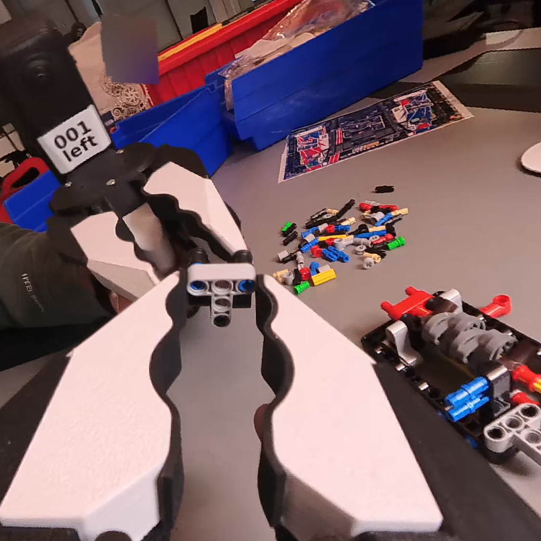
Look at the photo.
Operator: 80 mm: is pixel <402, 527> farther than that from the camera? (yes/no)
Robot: no
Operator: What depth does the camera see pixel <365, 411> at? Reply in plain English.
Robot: I'd say 81 mm.
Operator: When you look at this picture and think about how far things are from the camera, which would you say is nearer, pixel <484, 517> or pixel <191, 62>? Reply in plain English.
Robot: Pixel <484, 517>, I think.
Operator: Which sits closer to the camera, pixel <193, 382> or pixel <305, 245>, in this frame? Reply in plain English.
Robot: The closer one is pixel <193, 382>.
